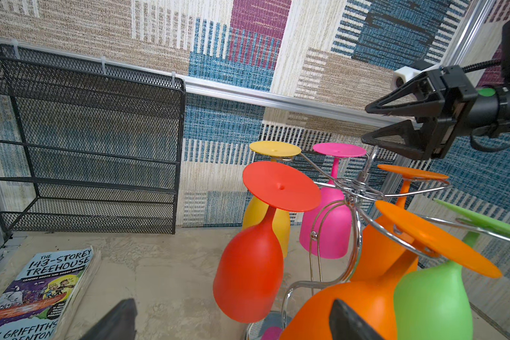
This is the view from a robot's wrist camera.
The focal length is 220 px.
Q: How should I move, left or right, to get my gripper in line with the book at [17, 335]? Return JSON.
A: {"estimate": "left"}
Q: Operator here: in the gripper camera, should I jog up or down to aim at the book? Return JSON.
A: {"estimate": "down"}
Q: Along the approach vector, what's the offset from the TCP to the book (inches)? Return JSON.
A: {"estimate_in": 5.1}
